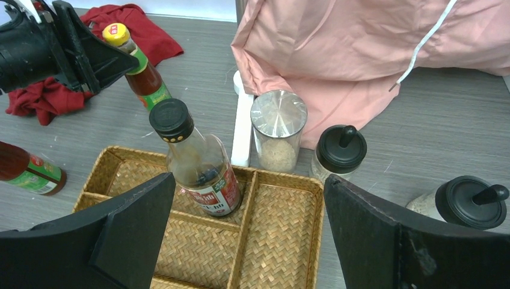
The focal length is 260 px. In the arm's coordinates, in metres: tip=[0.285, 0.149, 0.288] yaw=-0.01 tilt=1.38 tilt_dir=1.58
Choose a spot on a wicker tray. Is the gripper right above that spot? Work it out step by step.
Wicker tray: at (282, 241)
Where the gripper would land: (264, 248)
Offset right in the image ≈ 0.028 m
Offset up in the image ≈ 0.009 m
Image right, in the arm's axes = (cos(yaw), sin(yaw)) = (cos(-0.01), sin(-0.01)) = (1.000, -0.010)
Image up, in the arm's axes = (-sin(yaw), cos(yaw)) = (0.010, 1.000)
Move = offset right * image right + offset up * image up = 0.028 * (1.000, -0.010) + 0.009 * (0.010, 1.000) = (0.028, 0.009) m
Target = tip + move = (0.285, 0.149) + (0.028, 0.009) = (0.313, 0.158) m
Length of the move = sqrt(0.028^2 + 0.009^2) = 0.029 m
Lined up (within 0.02 m)? 0.029 >= 0.02, so no
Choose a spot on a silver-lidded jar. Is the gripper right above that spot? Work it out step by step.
Silver-lidded jar: at (278, 114)
Where the gripper would land: (264, 248)
Offset right in the image ≈ 0.025 m
Offset up in the image ≈ 0.127 m
Image right, in the arm's axes = (cos(yaw), sin(yaw)) = (cos(-0.01), sin(-0.01)) = (1.000, -0.010)
Image up, in the arm's axes = (-sin(yaw), cos(yaw)) = (0.010, 1.000)
Move = offset right * image right + offset up * image up = 0.025 * (1.000, -0.010) + 0.127 * (0.010, 1.000) = (0.026, 0.127) m
Target = tip + move = (0.285, 0.149) + (0.026, 0.127) = (0.311, 0.276) m
Length of the move = sqrt(0.026^2 + 0.127^2) = 0.130 m
Lined up (within 0.02 m)? 0.130 >= 0.02, so no
